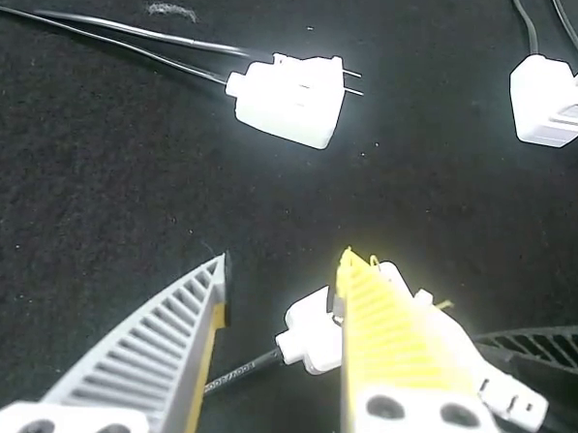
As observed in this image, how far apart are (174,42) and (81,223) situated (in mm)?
109

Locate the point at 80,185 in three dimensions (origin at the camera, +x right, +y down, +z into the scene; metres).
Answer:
(-0.090, -0.013, 0.188)

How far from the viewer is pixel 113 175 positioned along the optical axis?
19.3 cm

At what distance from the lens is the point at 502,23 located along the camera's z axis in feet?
0.94

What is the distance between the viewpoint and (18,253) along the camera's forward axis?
172 millimetres

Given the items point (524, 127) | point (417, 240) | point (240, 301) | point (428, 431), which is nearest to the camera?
point (428, 431)

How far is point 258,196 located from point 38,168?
0.10m

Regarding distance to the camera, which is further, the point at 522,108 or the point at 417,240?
the point at 522,108

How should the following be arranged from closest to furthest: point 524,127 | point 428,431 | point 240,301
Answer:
1. point 428,431
2. point 240,301
3. point 524,127

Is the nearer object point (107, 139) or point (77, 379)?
point (77, 379)

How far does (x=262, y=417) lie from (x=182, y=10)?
21.0cm

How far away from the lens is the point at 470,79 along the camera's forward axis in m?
0.26

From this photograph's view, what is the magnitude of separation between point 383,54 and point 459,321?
153 millimetres

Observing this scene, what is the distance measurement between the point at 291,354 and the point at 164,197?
0.286 ft

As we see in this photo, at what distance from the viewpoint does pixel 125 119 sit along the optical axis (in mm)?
206

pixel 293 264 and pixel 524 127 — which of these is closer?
pixel 293 264

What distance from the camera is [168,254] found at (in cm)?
18.3

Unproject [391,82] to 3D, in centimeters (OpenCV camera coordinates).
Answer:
(5.8, -7.5, 24.8)

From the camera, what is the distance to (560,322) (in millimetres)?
207

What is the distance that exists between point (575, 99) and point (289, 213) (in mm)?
154

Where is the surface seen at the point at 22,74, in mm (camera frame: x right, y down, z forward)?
(-127, -68, 205)

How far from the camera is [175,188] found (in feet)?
0.64

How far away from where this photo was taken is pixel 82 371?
0.272 feet
